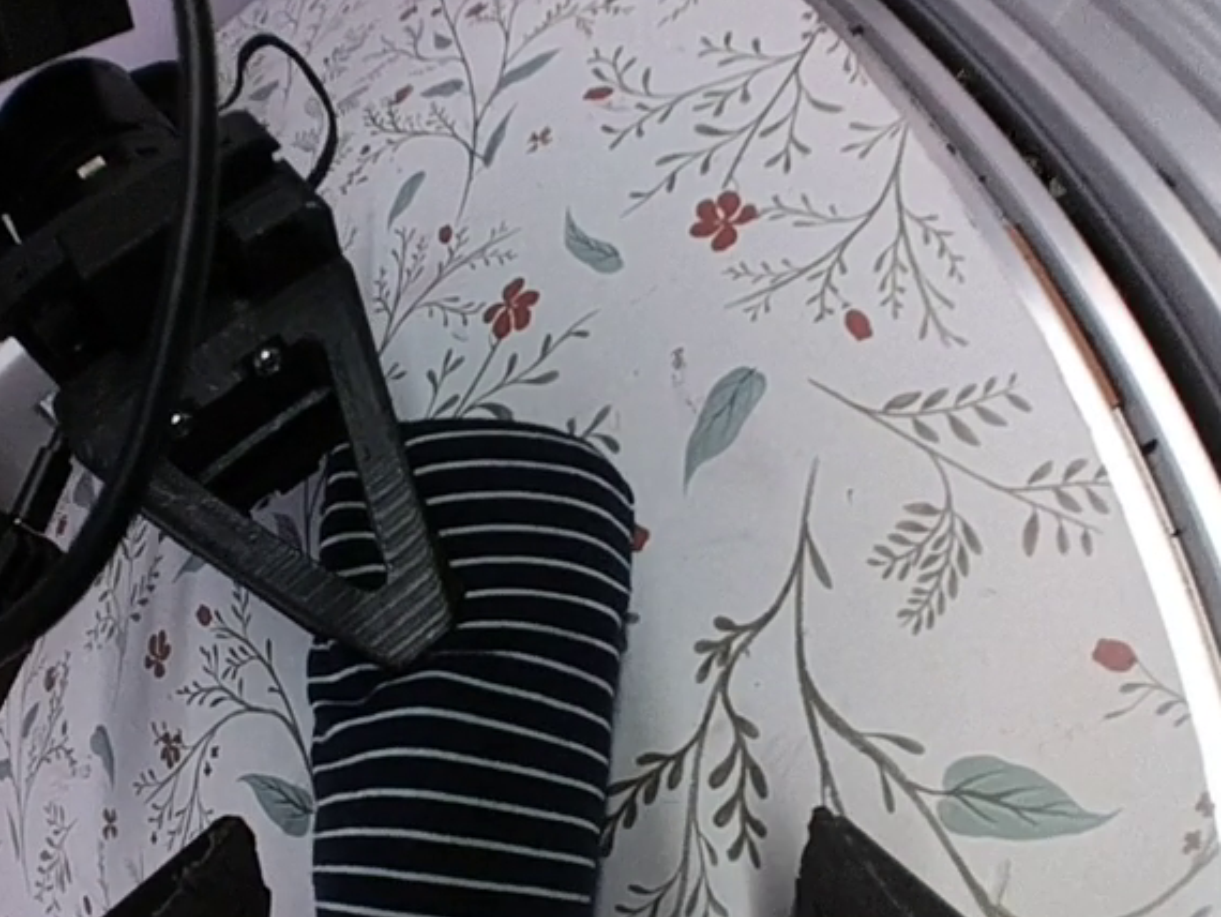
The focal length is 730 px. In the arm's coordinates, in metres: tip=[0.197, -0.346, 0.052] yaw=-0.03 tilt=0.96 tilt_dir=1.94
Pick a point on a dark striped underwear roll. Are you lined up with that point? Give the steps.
Dark striped underwear roll: pixel (461, 765)
Spot straight below the gripper: (650, 839)
Offset right in the picture: about -0.017 m
Offset up in the picture: about 0.014 m
Picture right, in the arm's axes = (cos(yaw), sin(yaw)) = (cos(-0.03), sin(-0.03)) = (1.000, -0.030)
Picture up, in the arm's axes = (-sin(yaw), cos(yaw)) = (0.030, 1.000)
Move = offset right * picture right + offset up * picture up = -0.017 * (1.000, -0.030) + 0.014 * (0.030, 1.000) = (-0.017, 0.015) m
New position = tip + move = (0.197, -0.346) + (-0.017, 0.015) = (0.180, -0.331) m
Distance to move = sqrt((-0.017)^2 + 0.015^2) = 0.023 m
Lined up (within 0.02 m)? 0.023 >= 0.02, so no
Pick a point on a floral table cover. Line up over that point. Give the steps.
Floral table cover: pixel (647, 226)
Spot straight below the gripper: (650, 839)
Offset right in the picture: about 0.009 m
Offset up in the picture: about 0.150 m
Picture right, in the arm's axes = (cos(yaw), sin(yaw)) = (cos(-0.03), sin(-0.03)) = (1.000, -0.030)
Picture up, in the arm's axes = (-sin(yaw), cos(yaw)) = (0.030, 1.000)
Move = offset right * picture right + offset up * picture up = 0.009 * (1.000, -0.030) + 0.150 * (0.030, 1.000) = (0.013, 0.150) m
New position = tip + move = (0.197, -0.346) + (0.013, 0.150) = (0.210, -0.196) m
Distance to move = sqrt(0.013^2 + 0.150^2) = 0.151 m
Already lined up (within 0.02 m)? 0.151 >= 0.02, so no
